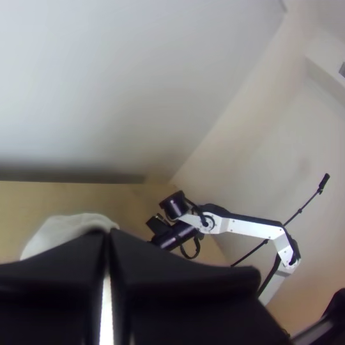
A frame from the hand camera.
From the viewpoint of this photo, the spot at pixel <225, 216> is 55.4 centimeters away.
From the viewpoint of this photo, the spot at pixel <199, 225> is 55.1 centimeters away.
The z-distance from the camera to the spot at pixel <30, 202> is 50.8 centimeters.
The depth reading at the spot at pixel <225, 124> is 127.5 centimeters.
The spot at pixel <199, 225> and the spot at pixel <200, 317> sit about 52.5 centimeters from each other.
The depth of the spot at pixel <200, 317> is 4.0 centimeters.
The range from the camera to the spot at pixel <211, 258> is 86.1 centimeters.
